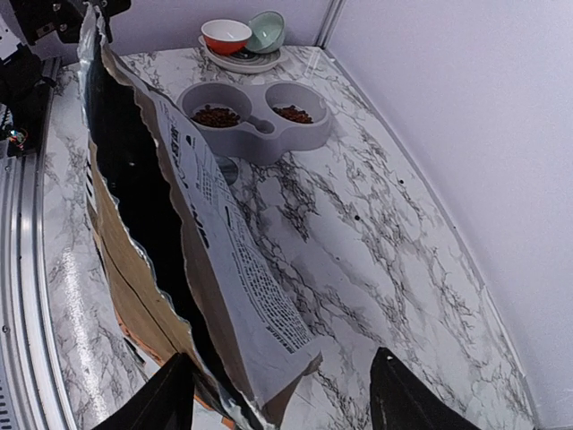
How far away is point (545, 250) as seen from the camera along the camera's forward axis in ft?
1.34

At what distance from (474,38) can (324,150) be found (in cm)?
38.3

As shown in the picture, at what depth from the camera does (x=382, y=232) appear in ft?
1.69

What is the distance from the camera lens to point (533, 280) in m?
0.44

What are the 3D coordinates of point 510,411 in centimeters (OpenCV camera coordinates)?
(44.3, 37.9, 38.7)

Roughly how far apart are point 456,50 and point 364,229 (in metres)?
0.41

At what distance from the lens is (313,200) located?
51.3 centimetres

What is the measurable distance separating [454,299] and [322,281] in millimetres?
264

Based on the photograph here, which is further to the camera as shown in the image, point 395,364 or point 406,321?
point 406,321

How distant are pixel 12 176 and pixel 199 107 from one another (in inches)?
14.47

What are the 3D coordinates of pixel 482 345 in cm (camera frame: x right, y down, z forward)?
(37.4, 24.3, 44.8)

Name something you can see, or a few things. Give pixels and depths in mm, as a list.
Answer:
- table [358,233]: 502 mm
- pet food [215,116]: 530 mm
- grey feeder [255,136]: 486 mm

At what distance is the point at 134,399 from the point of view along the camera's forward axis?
6.4cm

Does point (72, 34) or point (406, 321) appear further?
point (406, 321)

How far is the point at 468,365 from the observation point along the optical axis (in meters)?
0.42

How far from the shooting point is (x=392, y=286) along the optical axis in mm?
466

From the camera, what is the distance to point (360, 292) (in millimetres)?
447
